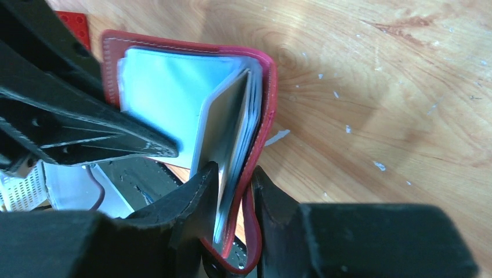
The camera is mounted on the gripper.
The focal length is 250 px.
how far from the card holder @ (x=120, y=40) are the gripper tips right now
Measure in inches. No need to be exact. The gap is 4in.
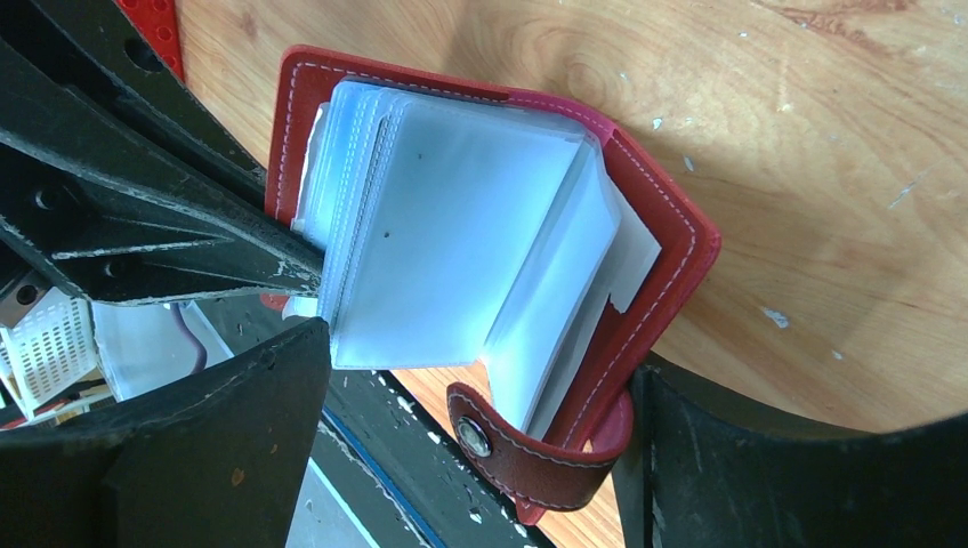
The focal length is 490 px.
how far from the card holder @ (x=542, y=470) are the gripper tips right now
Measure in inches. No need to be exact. The gap is 2in.
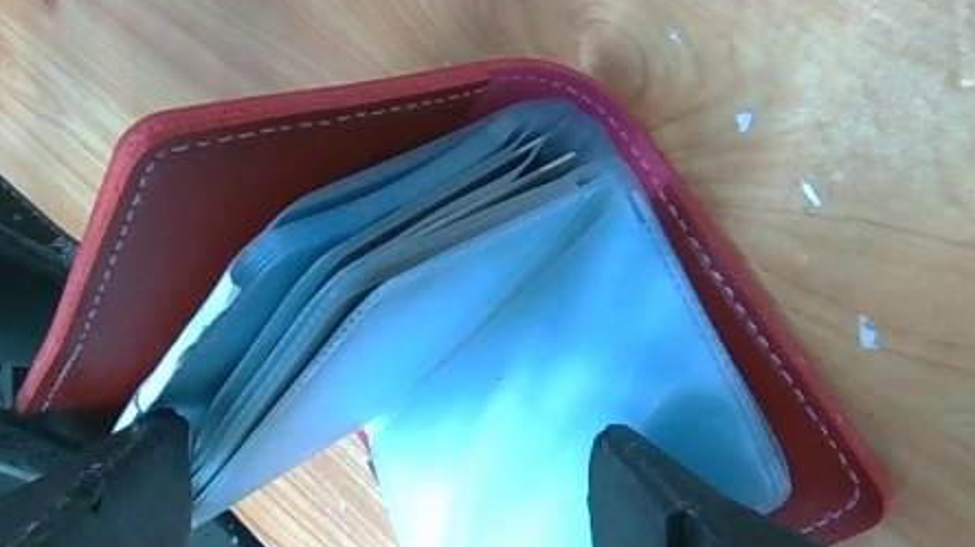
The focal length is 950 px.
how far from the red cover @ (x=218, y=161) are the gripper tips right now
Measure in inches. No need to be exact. The gap is 2in.
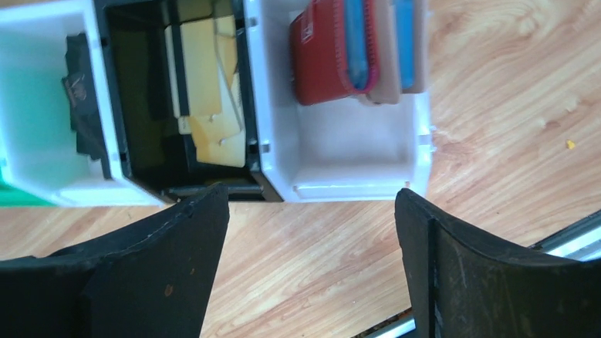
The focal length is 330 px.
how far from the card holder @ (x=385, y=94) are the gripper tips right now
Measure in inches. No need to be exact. The gap is 4in.
